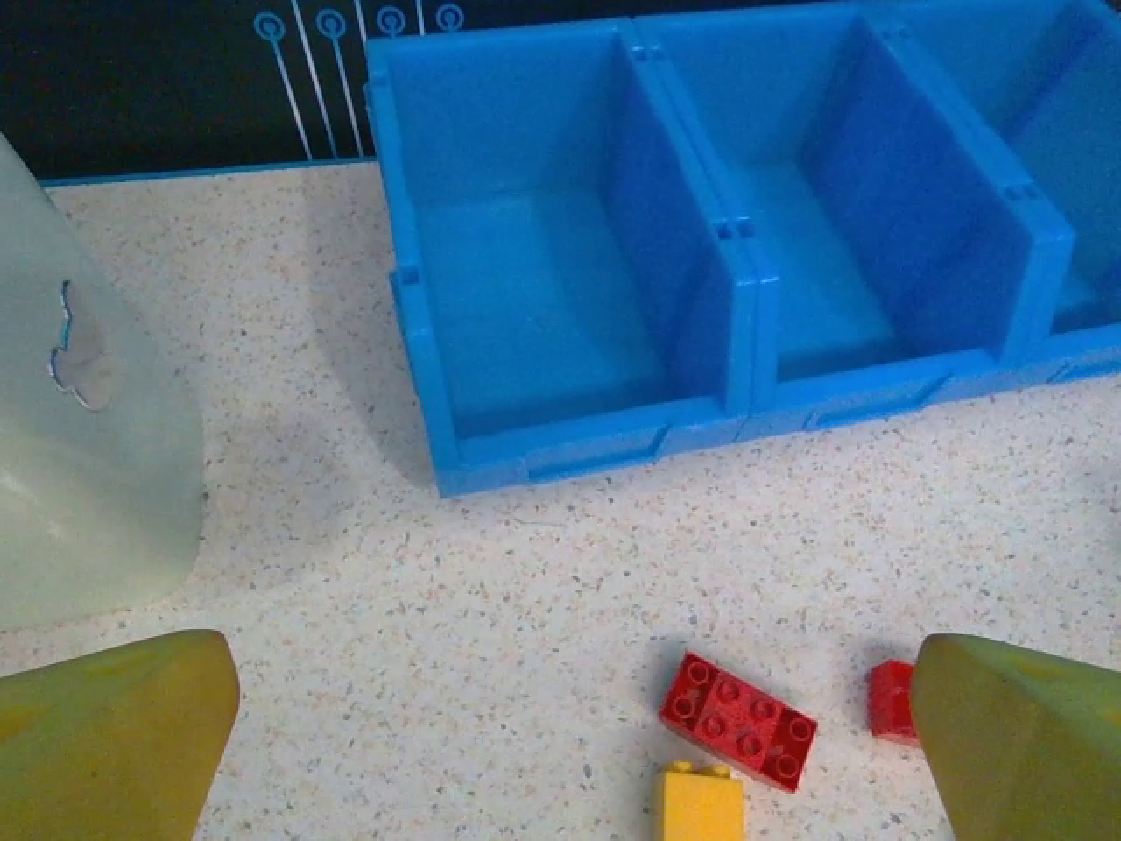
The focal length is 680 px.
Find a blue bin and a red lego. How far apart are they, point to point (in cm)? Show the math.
Blue bin: pixel (573, 289), depth ≈ 42.7 cm
Red lego: pixel (713, 710), depth ≈ 29.6 cm
Gap across the image ≈ 21.6 cm
Depth gap = 42.7 − 29.6 = 13.1 cm
Total distance = √(gap across the image² + depth gap²) = √(21.6² + 13.1²) = 25.3 cm
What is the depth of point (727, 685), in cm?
30.0
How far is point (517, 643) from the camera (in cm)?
32.5
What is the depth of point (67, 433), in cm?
23.4
